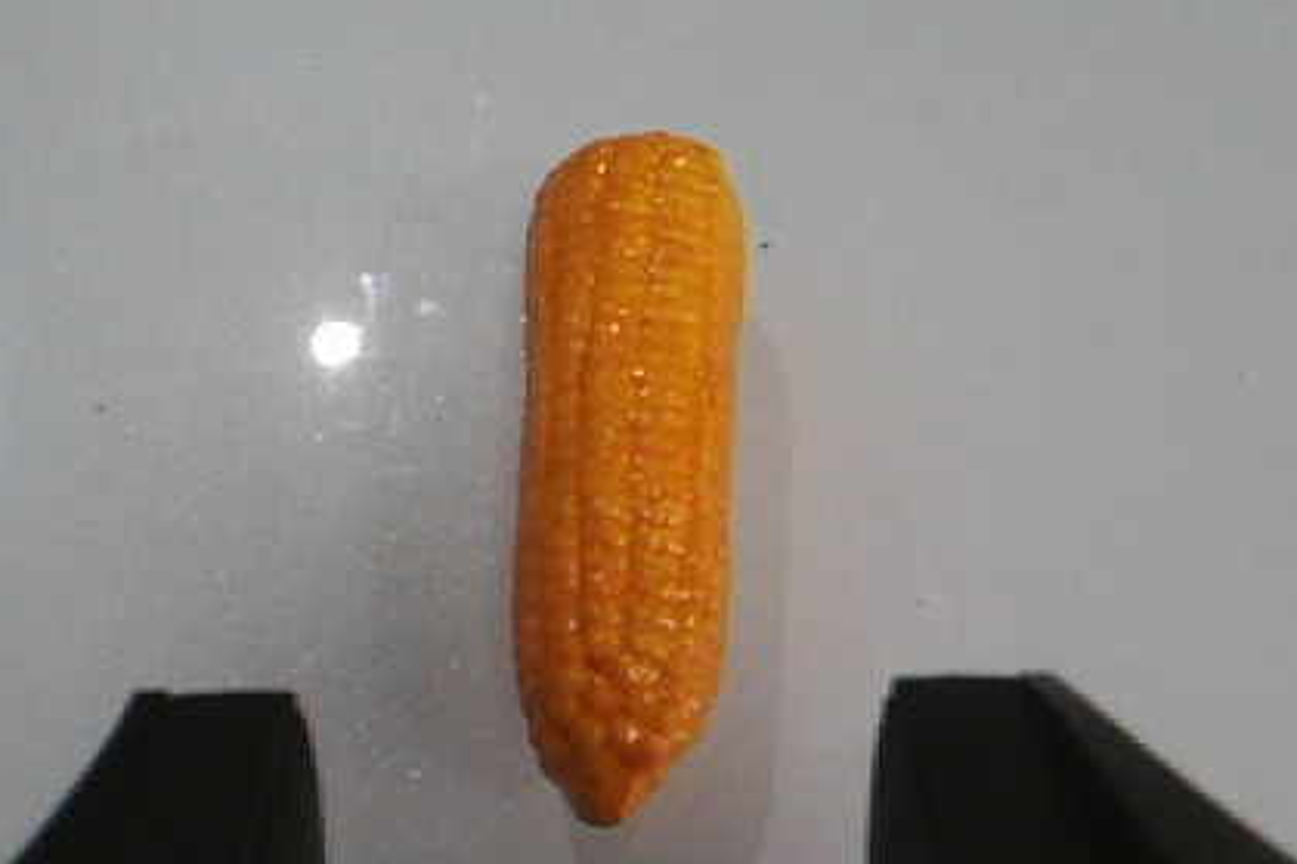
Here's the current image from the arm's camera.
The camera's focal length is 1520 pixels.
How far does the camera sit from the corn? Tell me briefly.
I'd estimate 29 cm.

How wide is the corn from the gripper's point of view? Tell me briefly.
I'd put it at 4 cm.

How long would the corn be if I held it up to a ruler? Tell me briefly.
13 cm, roughly.

